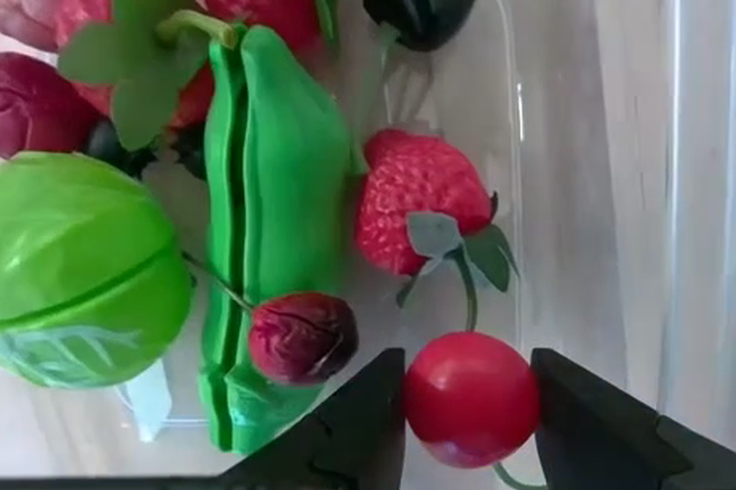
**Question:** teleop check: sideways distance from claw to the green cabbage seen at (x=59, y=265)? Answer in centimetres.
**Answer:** 8.1 left

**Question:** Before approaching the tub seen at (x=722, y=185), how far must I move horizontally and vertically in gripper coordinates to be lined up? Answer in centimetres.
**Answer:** 6.6 right and 3.4 up

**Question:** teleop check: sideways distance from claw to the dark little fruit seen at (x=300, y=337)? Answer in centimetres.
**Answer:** 3.7 left

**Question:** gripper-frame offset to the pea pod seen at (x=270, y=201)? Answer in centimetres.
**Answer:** 4.2 left, 3.6 up and 0.6 forward

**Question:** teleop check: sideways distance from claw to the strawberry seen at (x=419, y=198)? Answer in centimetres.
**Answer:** 1.2 left

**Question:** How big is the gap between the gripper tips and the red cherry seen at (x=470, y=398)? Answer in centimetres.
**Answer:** 2.1

